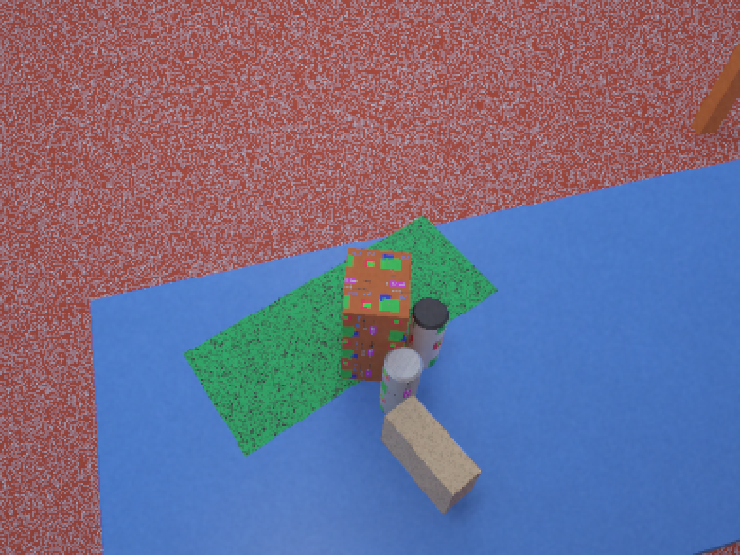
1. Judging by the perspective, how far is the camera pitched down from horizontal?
56°
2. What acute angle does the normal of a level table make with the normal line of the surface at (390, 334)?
90°
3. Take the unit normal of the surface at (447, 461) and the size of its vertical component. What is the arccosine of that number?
0°
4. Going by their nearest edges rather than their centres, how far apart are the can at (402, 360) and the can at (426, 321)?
4 cm
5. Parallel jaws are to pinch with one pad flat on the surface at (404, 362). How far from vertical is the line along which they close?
0°
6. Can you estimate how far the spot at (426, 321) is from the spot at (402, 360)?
7 cm
